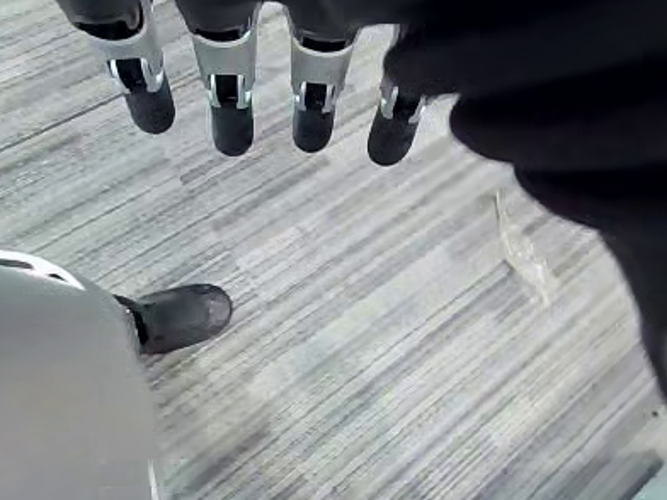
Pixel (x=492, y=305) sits 72.4 cm from the camera.
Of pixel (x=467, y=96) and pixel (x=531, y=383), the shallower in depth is pixel (x=467, y=96).
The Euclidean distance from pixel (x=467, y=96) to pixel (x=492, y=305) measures 66.5 cm.
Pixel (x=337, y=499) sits 62.7 cm from the camera.
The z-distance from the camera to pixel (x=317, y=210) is 67.5 cm.
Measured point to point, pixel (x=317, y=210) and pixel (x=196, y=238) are 15.9 cm apart.
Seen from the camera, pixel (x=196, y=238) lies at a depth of 62.6 cm.
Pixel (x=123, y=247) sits 60.1 cm from the camera.
